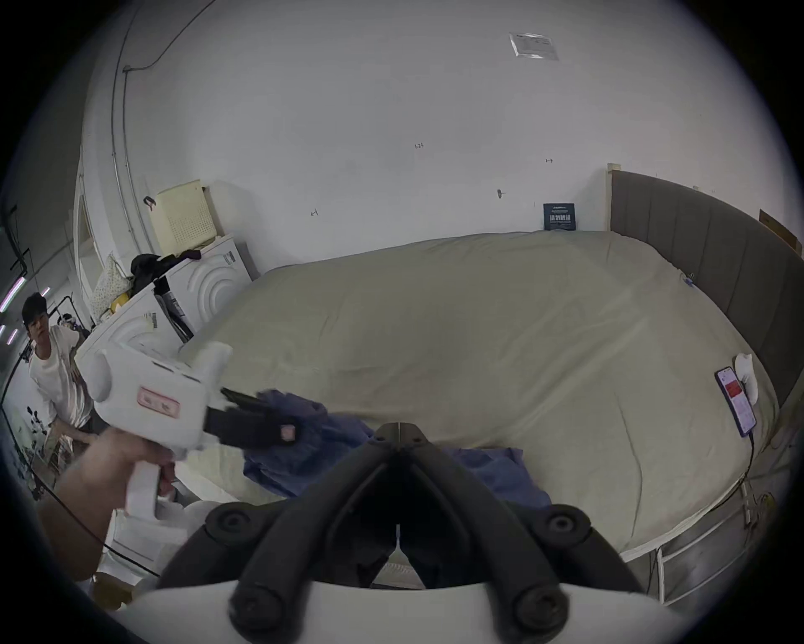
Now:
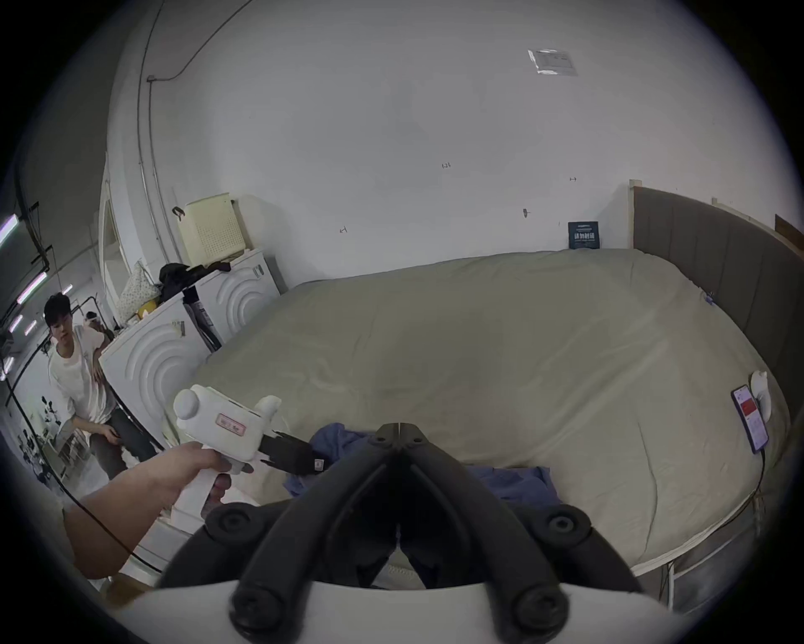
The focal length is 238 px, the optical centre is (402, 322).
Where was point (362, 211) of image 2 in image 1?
[333, 193]
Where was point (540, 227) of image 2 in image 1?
[514, 208]
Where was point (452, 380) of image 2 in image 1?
[419, 359]
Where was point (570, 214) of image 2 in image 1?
[545, 196]
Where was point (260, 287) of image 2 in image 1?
[231, 274]
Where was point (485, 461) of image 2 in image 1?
[454, 442]
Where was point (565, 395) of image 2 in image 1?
[538, 372]
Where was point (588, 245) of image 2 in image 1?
[564, 226]
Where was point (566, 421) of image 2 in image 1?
[539, 399]
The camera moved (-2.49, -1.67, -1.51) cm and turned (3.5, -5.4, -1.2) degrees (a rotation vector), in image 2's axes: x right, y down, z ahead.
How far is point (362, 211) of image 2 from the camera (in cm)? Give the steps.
In image 1: (333, 193)
Lens distortion: too large to triangulate
Estimated depth ~ 118.9 cm
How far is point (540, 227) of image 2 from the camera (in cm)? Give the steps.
In image 1: (514, 208)
Lens distortion: too large to triangulate
Estimated depth ~ 97.2 cm
